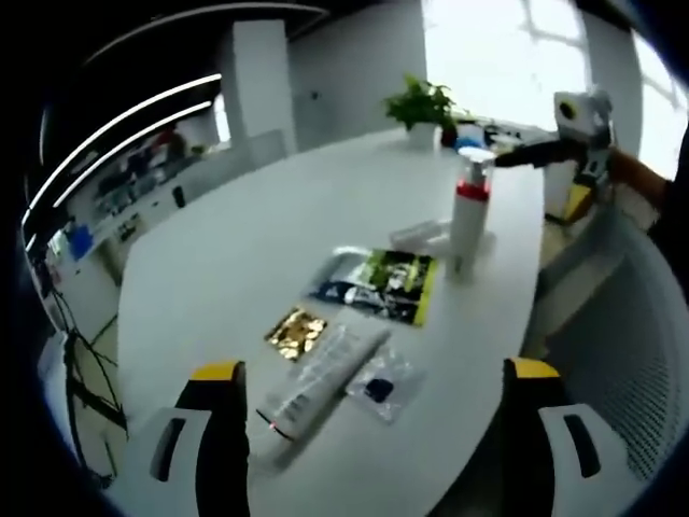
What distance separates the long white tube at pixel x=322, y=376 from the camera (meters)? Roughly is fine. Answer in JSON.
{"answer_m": 0.18}
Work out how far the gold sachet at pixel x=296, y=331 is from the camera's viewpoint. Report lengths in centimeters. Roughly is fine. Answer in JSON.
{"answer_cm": 25}
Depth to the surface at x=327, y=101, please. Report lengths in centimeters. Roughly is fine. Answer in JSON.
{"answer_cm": 245}
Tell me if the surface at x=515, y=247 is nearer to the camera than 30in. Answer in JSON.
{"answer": true}
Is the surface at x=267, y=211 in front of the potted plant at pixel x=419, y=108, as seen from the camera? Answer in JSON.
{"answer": true}
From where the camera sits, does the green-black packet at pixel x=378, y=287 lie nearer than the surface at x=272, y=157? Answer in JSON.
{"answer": true}
